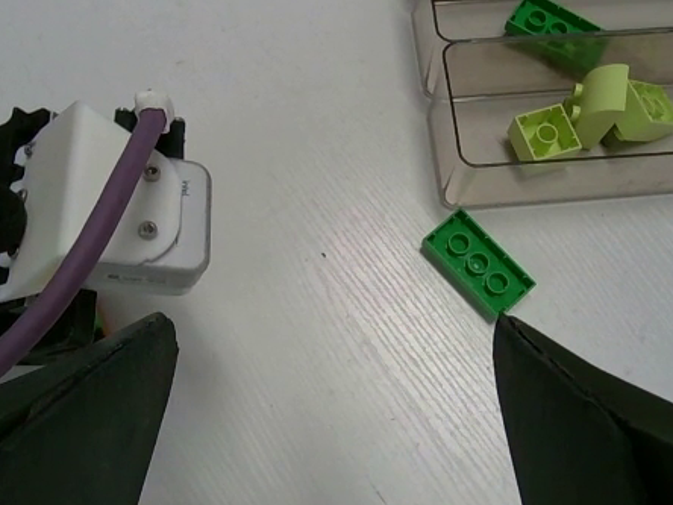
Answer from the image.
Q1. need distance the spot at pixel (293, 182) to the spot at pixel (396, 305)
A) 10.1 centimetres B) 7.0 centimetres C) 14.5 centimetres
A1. A

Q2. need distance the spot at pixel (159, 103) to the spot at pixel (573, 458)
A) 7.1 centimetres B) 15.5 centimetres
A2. B

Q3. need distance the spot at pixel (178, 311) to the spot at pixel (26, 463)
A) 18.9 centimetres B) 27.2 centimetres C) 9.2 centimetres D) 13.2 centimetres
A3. B

